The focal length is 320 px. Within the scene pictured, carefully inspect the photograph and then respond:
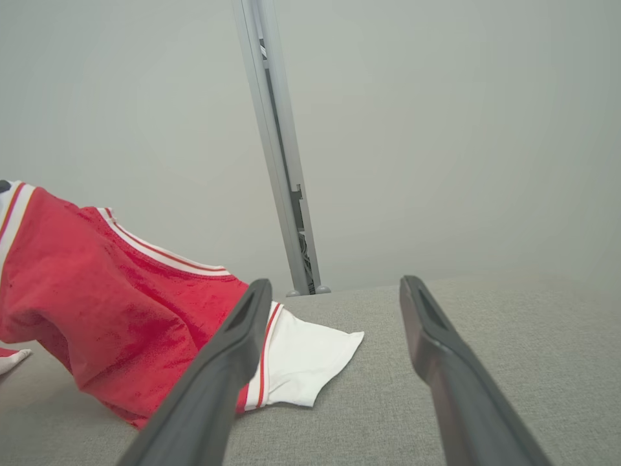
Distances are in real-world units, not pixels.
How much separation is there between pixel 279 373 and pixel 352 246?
1.559ft

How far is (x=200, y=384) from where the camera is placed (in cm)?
6.8

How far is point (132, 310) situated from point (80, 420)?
13.0 centimetres

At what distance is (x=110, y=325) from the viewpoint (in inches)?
10.60

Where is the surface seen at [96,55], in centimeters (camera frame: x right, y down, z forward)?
(-42.5, -35.0, 67.5)

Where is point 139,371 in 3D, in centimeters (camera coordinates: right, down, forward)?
(-15.1, 12.3, 28.0)

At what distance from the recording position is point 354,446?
224 millimetres

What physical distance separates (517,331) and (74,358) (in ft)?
1.36

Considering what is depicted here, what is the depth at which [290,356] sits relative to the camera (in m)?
0.33

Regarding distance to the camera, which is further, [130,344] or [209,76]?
[209,76]

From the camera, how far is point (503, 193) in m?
0.68

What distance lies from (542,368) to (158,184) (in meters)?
0.76

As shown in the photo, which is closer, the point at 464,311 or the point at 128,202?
the point at 464,311

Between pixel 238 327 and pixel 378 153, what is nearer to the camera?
pixel 238 327

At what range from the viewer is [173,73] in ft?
2.22

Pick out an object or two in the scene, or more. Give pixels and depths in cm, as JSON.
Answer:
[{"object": "garment", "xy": [111, 298], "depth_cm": 27.2}]

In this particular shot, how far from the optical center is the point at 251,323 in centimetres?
8.6

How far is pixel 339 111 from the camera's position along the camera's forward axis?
2.207 feet
